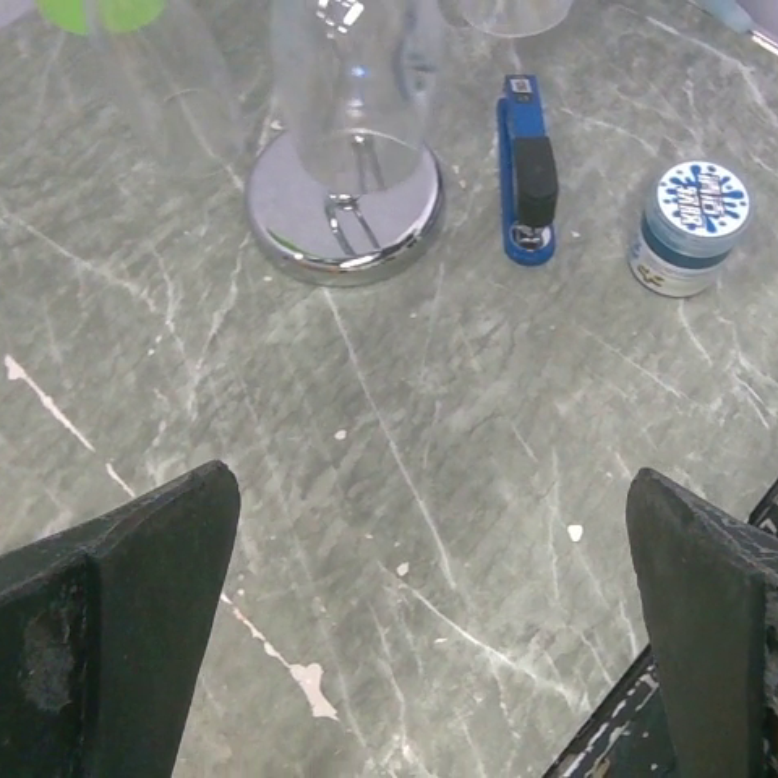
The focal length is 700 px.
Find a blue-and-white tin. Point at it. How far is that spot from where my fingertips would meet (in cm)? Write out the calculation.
Where the fingertips would meet: pixel (431, 475), depth ≈ 14.9 cm
Blue-and-white tin: pixel (697, 209), depth ≈ 43.5 cm
Ahead = object depth − fingertip depth = 43.5 − 14.9 = 28.6 cm
Right of the fingertips ≈ 15.4 cm
Down from the fingertips ≈ -13.2 cm
Distance = √(ahead² + right² + down²) = √(28.6² + 15.4² + (-13.2)²) = 35.1 cm
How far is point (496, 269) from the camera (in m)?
0.499
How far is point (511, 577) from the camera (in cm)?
41.7
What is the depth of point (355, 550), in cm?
42.3
